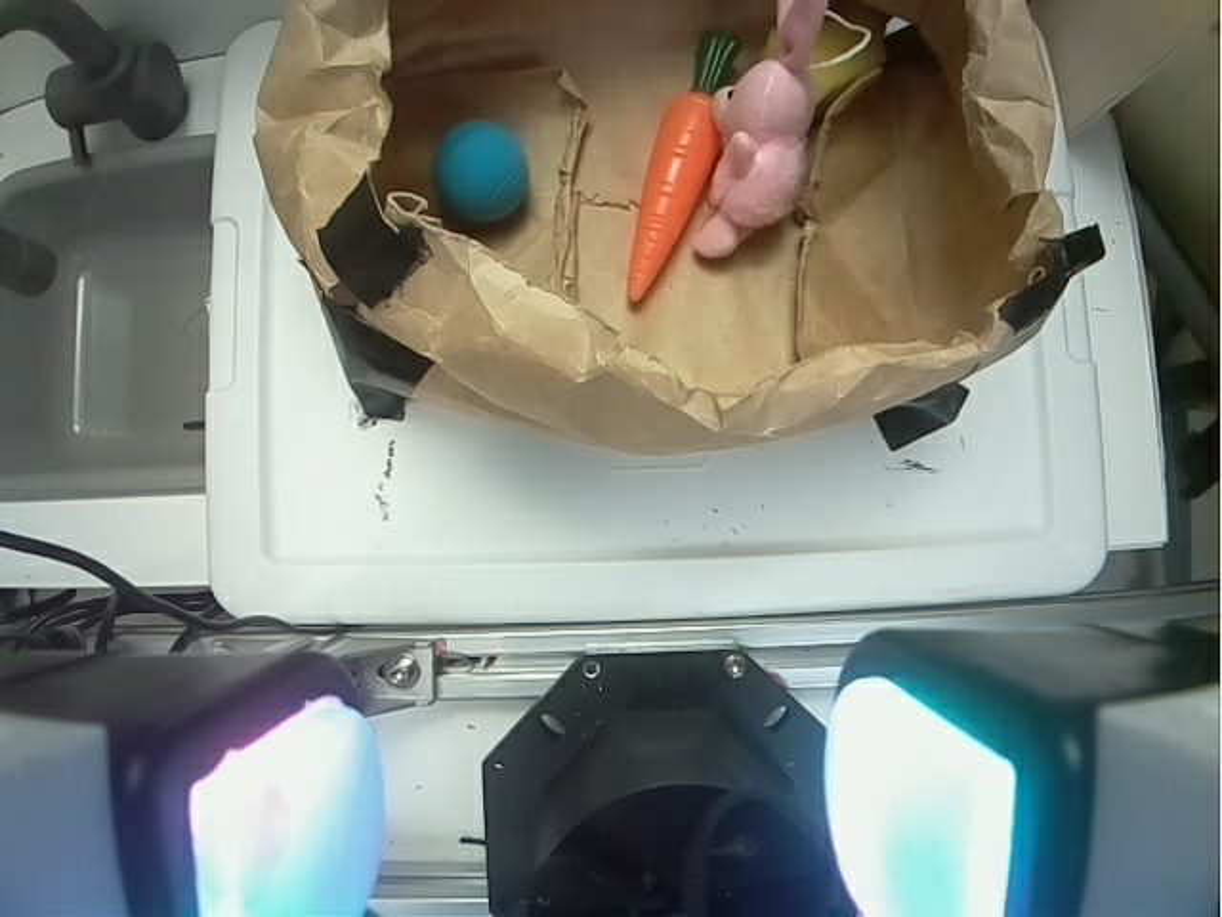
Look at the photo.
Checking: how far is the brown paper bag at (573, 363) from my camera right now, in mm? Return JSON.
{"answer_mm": 163}
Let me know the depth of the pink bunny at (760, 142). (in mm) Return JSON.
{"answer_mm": 246}
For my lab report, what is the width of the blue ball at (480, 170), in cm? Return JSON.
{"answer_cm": 3.9}
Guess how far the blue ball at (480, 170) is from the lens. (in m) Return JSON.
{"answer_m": 0.255}
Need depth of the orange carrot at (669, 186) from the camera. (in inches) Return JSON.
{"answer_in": 10.6}
